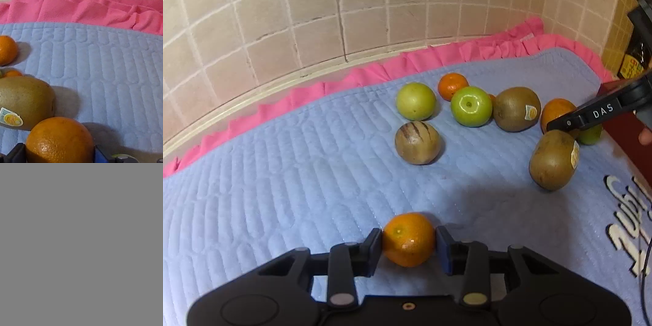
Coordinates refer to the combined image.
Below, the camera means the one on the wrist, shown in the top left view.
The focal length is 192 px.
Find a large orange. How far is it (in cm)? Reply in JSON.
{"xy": [59, 147], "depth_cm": 11.9}
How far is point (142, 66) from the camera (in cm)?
24.0
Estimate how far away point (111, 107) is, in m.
0.209
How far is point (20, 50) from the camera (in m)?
0.249
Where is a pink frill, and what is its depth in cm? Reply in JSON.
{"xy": [85, 10], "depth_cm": 27.1}
